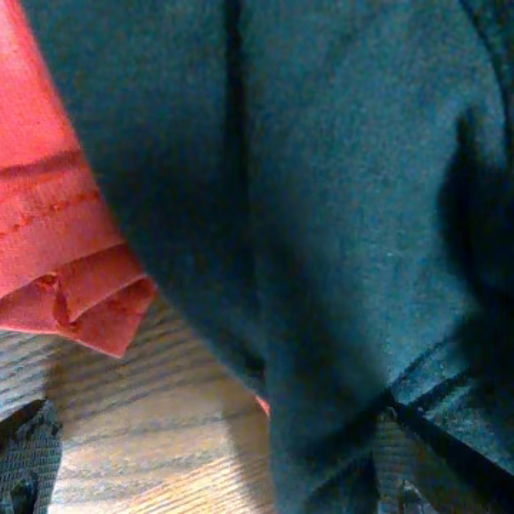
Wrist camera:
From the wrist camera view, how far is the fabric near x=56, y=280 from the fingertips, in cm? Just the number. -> 4
